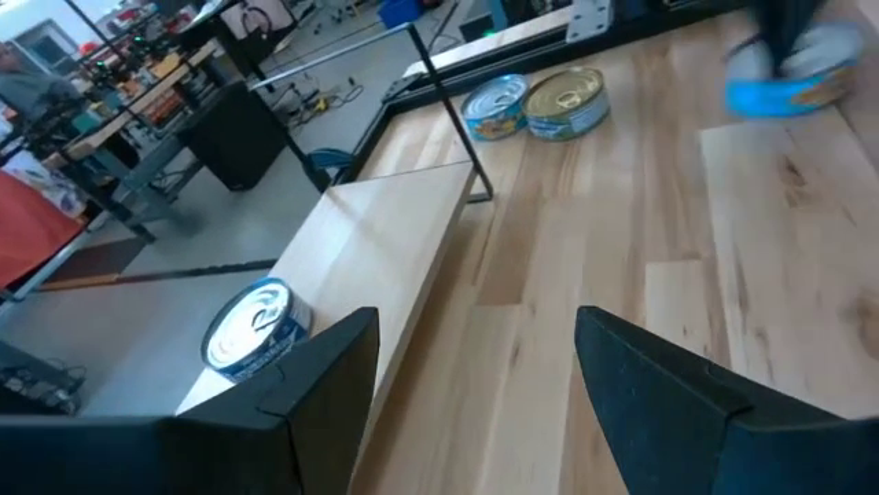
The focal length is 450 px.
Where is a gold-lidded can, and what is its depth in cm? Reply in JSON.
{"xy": [566, 101], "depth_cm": 44.8}
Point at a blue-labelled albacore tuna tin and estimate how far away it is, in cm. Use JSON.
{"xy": [492, 114], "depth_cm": 49.8}
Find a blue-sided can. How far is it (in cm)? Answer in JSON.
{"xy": [819, 66], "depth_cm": 31.6}
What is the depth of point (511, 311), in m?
0.340
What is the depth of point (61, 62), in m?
3.445
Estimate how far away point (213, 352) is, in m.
0.344
